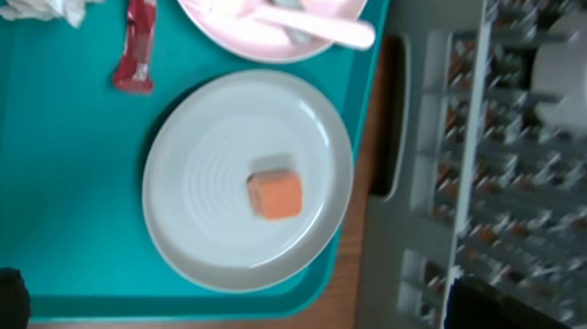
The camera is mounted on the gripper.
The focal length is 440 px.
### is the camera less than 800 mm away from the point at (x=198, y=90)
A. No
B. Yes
B

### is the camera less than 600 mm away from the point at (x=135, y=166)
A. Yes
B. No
A

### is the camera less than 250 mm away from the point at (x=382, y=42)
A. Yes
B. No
B

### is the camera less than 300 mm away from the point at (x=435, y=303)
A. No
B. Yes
A

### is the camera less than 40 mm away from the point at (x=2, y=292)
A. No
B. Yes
A

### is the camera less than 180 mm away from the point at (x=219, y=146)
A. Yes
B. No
B

